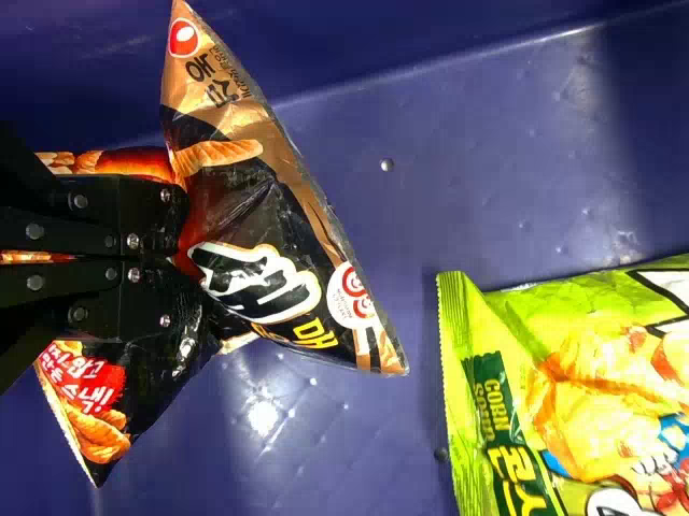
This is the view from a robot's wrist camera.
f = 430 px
Prompt: Is distance camera to pixel <584, 228> smaller than 13 centimeters?
A: No B: Yes
Response: A

Prompt: camera to pixel <389, 230> distance pls
A: 12.9 centimeters B: 21.7 centimeters
Response: B

Prompt: Does the gap between the lens and pixel <484, 276> exceed 9 centimeters?
A: Yes B: No
Response: A

Prompt: Where along the depth axis is pixel <479, 160>, counting from the camera?
A: 43.1 centimeters B: 21.5 centimeters C: 10.7 centimeters
Response: B

Prompt: Would pixel <328, 110> be more than 10 centimeters from the camera in this shot?
A: No B: Yes
Response: B

Prompt: Camera-to-pixel <252, 466> range?
A: 38.7 centimeters B: 21.7 centimeters
Response: B

